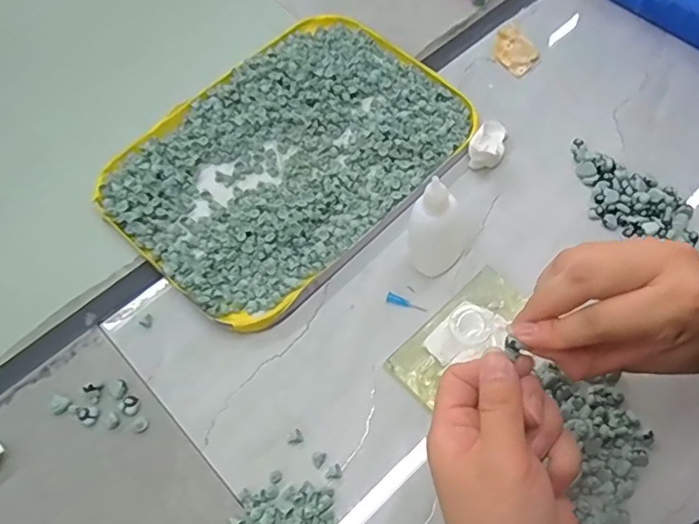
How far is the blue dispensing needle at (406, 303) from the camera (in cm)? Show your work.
Opposite edges: (385, 298), (425, 310)
True size ≈ 3.0 cm
Apparent size = √((425 - 385)² + (310 - 298)²) = 42 px
Focal length ≈ 560 px
Depth = focal length · true size / apparent size = 560 · 3.0 / 42 = 40.0 cm
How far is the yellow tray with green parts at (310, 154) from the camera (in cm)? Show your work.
Opposite edges: (162, 273), (402, 50)
True size ≈ 26.3 cm
Apparent size = √((402 - 162)² + (273 - 50)²) = 328 px
Depth = focal length · true size / apparent size = 560 · 26.3 / 328 = 44.9 cm
